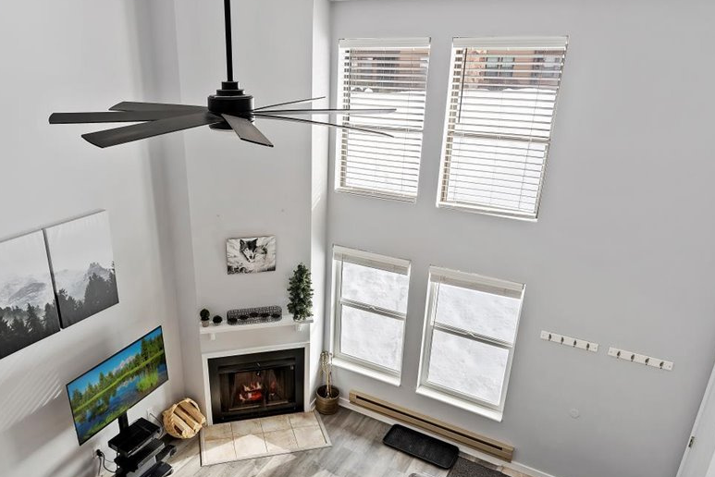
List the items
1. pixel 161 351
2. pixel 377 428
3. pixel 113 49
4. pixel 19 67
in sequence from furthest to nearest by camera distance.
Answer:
pixel 377 428 > pixel 161 351 > pixel 113 49 > pixel 19 67

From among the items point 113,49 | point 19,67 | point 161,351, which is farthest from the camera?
point 161,351

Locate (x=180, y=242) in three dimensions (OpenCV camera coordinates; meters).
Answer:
(-1.71, 0.04, 5.02)

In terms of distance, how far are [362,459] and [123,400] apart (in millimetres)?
2446

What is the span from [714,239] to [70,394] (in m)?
4.96

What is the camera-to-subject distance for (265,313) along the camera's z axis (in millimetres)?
5410

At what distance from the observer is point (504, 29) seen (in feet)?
15.1

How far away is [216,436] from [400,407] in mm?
2005

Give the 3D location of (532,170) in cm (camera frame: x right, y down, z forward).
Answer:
(145, -57, 486)

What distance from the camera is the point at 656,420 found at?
4796 millimetres

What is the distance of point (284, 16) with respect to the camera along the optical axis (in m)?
4.72

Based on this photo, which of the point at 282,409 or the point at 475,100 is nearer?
the point at 475,100

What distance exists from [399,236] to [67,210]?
3.06 m

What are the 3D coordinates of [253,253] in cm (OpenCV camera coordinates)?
(-103, 15, 522)

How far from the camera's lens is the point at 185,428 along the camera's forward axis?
5313mm

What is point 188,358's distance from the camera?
5478mm

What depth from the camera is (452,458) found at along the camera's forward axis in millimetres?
5552

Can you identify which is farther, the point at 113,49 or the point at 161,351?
the point at 161,351

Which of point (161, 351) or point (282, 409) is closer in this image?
point (161, 351)

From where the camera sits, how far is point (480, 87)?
4889 mm

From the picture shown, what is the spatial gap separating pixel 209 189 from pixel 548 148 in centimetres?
293

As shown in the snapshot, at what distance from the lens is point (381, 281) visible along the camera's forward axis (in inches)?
227

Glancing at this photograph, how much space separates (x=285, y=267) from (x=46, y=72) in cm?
276
